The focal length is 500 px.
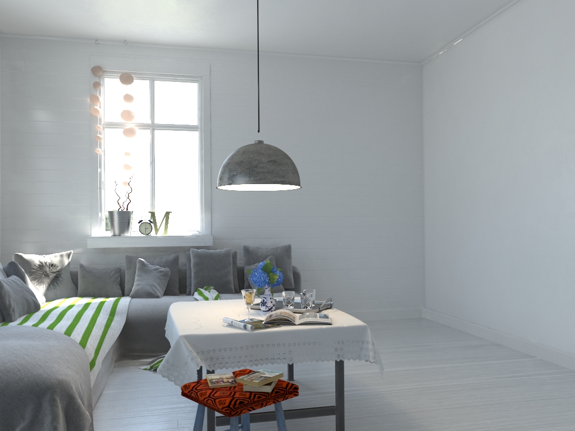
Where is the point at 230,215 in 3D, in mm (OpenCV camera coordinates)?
(-756, -116, 6604)

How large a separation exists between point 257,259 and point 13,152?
10.6 feet

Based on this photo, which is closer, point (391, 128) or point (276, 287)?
point (276, 287)

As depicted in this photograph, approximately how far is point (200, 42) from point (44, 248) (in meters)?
3.23

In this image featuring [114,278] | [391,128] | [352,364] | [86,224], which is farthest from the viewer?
[391,128]

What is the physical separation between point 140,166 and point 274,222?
190 cm

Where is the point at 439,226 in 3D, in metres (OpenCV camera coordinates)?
(2.07, 0.03, 6.78)

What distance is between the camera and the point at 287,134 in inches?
267

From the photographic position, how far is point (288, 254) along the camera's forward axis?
6.32 m

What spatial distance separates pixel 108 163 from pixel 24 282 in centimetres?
213

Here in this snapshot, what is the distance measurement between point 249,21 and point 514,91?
9.89 ft

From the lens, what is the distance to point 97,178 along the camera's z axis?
6228mm

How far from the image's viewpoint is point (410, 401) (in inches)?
146

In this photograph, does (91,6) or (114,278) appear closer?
(91,6)

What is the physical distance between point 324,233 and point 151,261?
2355 mm

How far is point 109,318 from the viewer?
485cm

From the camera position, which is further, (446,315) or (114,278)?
(446,315)

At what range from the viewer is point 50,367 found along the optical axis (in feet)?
9.72

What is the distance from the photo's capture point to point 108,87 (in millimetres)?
6345

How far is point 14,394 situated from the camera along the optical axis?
109 inches

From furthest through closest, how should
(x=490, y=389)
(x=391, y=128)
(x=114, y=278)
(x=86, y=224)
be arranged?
(x=391, y=128) > (x=86, y=224) > (x=114, y=278) > (x=490, y=389)

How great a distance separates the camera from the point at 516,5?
522 cm

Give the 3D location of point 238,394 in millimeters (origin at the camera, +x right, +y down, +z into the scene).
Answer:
(-219, 764, 2240)
